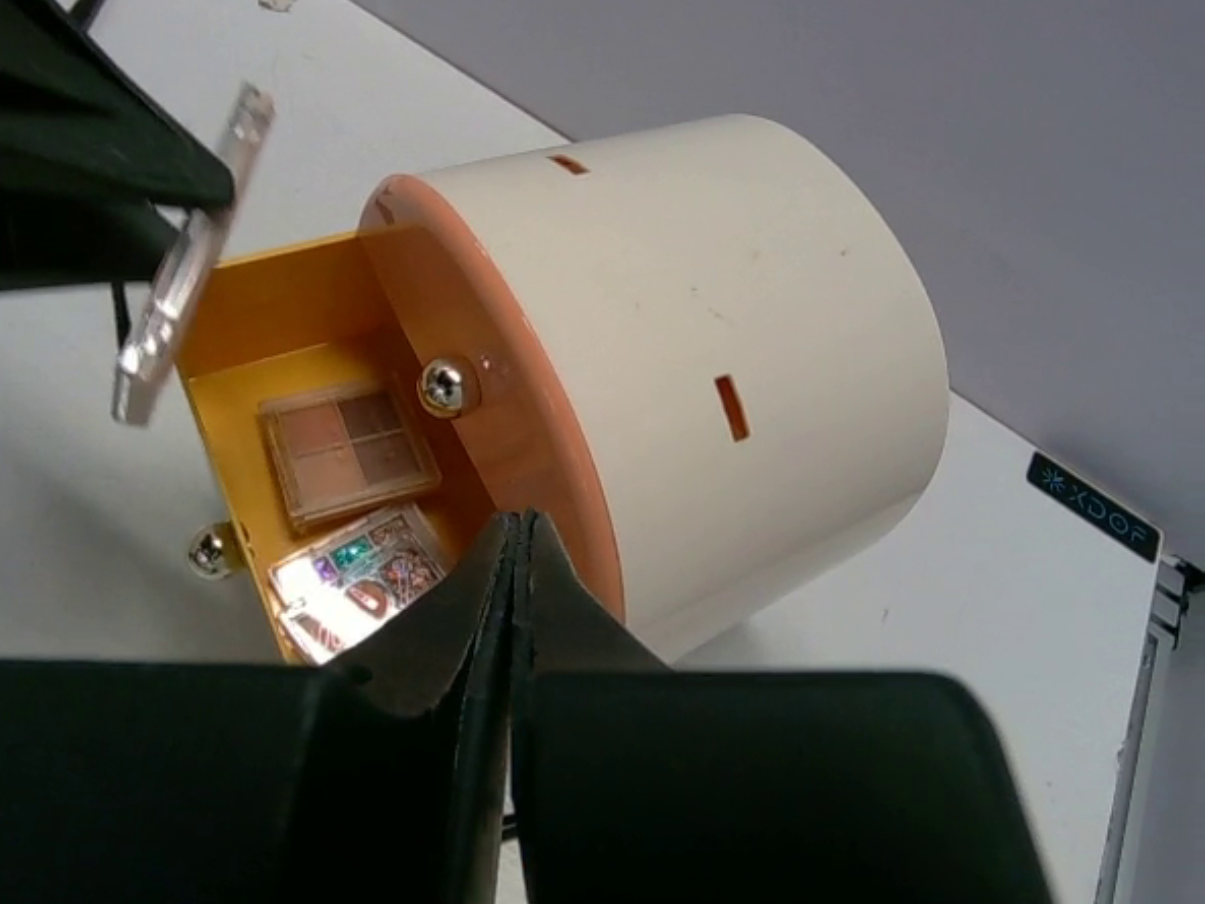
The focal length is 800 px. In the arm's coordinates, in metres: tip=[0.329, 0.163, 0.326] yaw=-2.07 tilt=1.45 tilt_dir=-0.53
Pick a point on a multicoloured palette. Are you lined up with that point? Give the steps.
Multicoloured palette: at (356, 565)
Going straight down, the gripper lands at: (413, 786)
Offset right in the image ≈ -0.038 m
Offset up in the image ≈ 0.072 m
Image right, in the arm's axes = (cos(yaw), sin(yaw)) = (cos(-2.07), sin(-2.07)) = (-0.479, -0.878)
Image up, in the arm's axes = (-sin(yaw), cos(yaw)) = (0.878, -0.479)
Move = offset right · image right + offset up · image up = -0.038 · (-0.479, -0.878) + 0.072 · (0.878, -0.479) = (0.081, -0.001) m
Goal = tip + move = (0.329, 0.163) + (0.081, -0.001) = (0.410, 0.162) m
Length of the move = √(0.081² + (-0.001)²) = 0.081 m
Lined up (within 0.02 m)? 0.081 ≥ 0.02, so no
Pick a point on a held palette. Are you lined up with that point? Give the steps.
Held palette: at (189, 259)
Going straight down, the gripper lands at: (413, 786)
Offset right in the image ≈ -0.092 m
Offset up in the image ≈ 0.104 m
Image right, in the arm's axes = (cos(yaw), sin(yaw)) = (cos(-2.07), sin(-2.07)) = (-0.479, -0.878)
Image up, in the arm's axes = (-sin(yaw), cos(yaw)) = (0.878, -0.479)
Move = offset right · image right + offset up · image up = -0.092 · (-0.479, -0.878) + 0.104 · (0.878, -0.479) = (0.135, 0.031) m
Goal = tip + move = (0.329, 0.163) + (0.135, 0.031) = (0.464, 0.194) m
Length of the move = √(0.135² + 0.031²) = 0.139 m
Lined up (within 0.02 m)? 0.139 ≥ 0.02, so no
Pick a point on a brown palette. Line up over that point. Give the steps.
Brown palette: at (340, 447)
Going straight down, the gripper lands at: (413, 786)
Offset right in the image ≈ -0.053 m
Offset up in the image ≈ 0.126 m
Image right, in the arm's axes = (cos(yaw), sin(yaw)) = (cos(-2.07), sin(-2.07)) = (-0.479, -0.878)
Image up, in the arm's axes = (-sin(yaw), cos(yaw)) = (0.878, -0.479)
Move = offset right · image right + offset up · image up = -0.053 · (-0.479, -0.878) + 0.126 · (0.878, -0.479) = (0.136, -0.014) m
Goal = tip + move = (0.329, 0.163) + (0.136, -0.014) = (0.465, 0.149) m
Length of the move = √(0.136² + (-0.014)²) = 0.137 m
Already lined up (within 0.02 m)? 0.137 ≥ 0.02, so no
